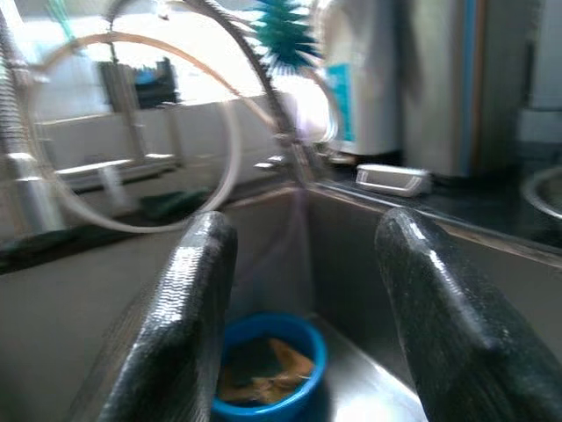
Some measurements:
Order the surface at (x=431, y=40) and the surface at (x=329, y=222) by distance to the camera: which is closest?
A: the surface at (x=431, y=40) B: the surface at (x=329, y=222)
=> A
Hey, which is nearer the camera, the surface at (x=357, y=229) or the surface at (x=301, y=170)?
A: the surface at (x=301, y=170) B: the surface at (x=357, y=229)
=> A
Estimate the camera's range to the surface at (x=385, y=41).
A: 7 in B: 16 in
=> B
Which sits further from the lens, the surface at (x=297, y=157) or the surface at (x=413, y=127)?
A: the surface at (x=413, y=127) B: the surface at (x=297, y=157)
=> A
How far from the surface at (x=431, y=40) is the surface at (x=413, y=127)?
A: 2 in B: 1 in C: 4 in
=> C
how far is the surface at (x=329, y=222) from the surface at (x=297, y=157) in real life
A: 3 in B: 6 in
=> B
